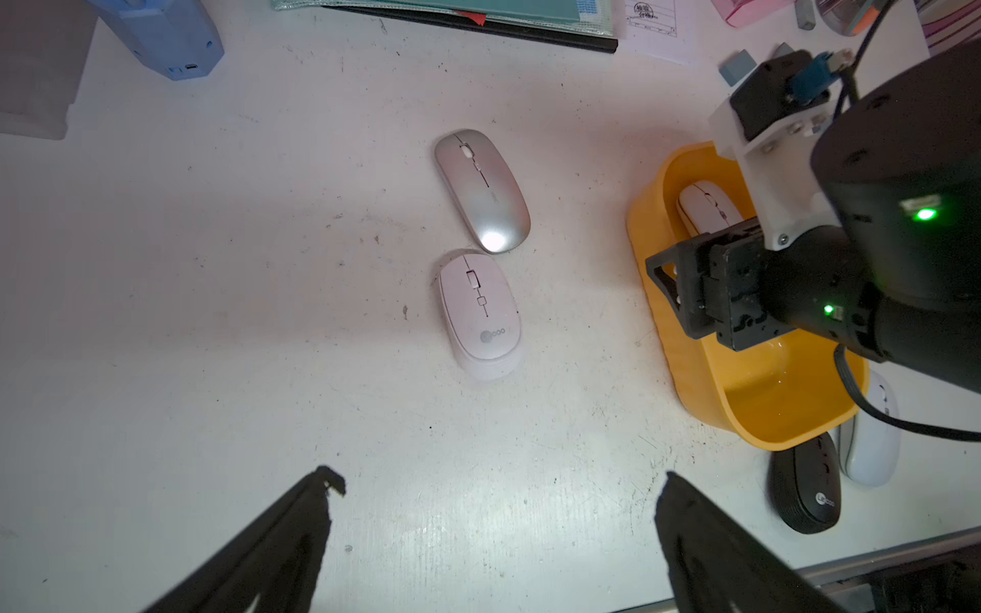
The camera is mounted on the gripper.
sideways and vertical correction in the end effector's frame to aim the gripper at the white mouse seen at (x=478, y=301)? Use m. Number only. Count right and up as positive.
(-0.010, -0.035)
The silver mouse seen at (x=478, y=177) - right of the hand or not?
no
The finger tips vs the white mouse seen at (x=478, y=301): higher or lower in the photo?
lower
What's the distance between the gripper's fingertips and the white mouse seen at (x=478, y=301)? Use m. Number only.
0.185
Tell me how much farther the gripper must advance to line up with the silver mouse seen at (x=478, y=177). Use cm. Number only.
26.1
